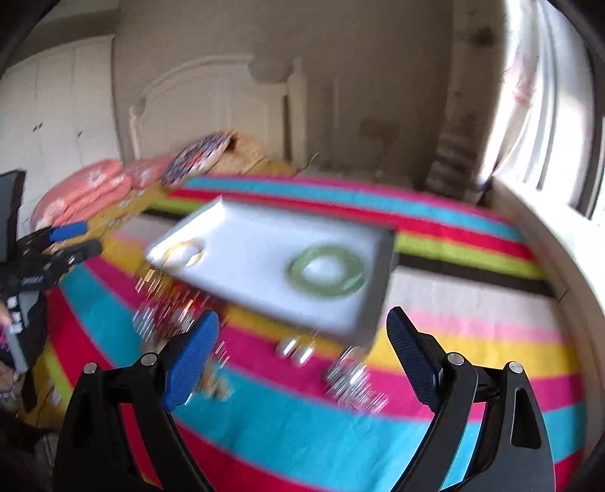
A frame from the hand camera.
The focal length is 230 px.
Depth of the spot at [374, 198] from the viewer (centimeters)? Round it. 44 cm
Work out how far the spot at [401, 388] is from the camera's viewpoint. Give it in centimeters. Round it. 15 cm
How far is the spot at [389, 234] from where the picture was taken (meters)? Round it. 0.29 m
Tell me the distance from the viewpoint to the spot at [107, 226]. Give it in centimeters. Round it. 74 cm
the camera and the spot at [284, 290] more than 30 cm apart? No
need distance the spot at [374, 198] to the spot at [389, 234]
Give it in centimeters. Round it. 17 cm
